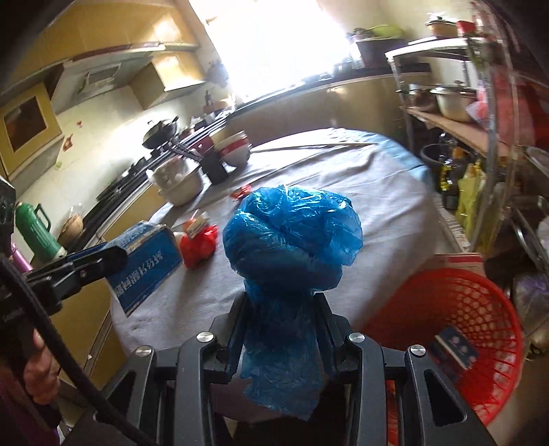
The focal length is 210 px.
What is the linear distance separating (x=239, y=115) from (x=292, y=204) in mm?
1775

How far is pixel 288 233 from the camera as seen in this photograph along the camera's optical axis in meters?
0.095

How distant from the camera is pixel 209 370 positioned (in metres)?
0.064

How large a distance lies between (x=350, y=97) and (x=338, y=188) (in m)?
1.360

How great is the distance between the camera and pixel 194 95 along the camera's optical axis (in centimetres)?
182.3

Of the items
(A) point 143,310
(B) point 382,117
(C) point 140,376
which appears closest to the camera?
(C) point 140,376

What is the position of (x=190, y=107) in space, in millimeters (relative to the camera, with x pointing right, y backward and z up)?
(-995, -1904, 1527)

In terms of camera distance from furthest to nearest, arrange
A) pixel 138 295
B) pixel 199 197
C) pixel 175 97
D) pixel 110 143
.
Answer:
pixel 175 97
pixel 110 143
pixel 199 197
pixel 138 295

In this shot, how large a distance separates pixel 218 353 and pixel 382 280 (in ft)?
0.633

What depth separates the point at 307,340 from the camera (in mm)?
102

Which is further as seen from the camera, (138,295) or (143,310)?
(143,310)

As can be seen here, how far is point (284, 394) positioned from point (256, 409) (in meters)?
0.149

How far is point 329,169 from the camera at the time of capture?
443 millimetres

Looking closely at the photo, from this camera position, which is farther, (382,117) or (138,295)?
(382,117)

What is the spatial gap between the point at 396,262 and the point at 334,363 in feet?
0.625

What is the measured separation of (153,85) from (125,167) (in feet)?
2.442

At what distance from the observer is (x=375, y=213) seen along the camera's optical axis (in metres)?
0.285

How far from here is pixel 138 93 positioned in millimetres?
1182

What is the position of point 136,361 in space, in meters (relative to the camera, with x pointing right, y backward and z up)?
(-0.053, -0.055, -0.044)

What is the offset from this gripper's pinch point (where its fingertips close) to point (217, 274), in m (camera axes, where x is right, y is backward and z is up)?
(-0.101, -0.202, -0.018)

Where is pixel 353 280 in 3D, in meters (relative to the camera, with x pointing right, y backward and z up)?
(0.085, -0.226, -0.044)

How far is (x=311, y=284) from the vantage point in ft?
0.318

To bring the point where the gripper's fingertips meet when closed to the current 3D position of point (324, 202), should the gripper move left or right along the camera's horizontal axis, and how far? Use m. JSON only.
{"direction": "right", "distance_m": 0.021}

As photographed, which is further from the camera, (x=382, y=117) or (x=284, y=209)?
(x=382, y=117)

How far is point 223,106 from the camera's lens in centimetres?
171.7

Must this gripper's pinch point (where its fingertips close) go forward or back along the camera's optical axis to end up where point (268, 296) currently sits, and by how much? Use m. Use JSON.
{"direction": "back", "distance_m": 0.022}

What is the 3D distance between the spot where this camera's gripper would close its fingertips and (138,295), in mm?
110
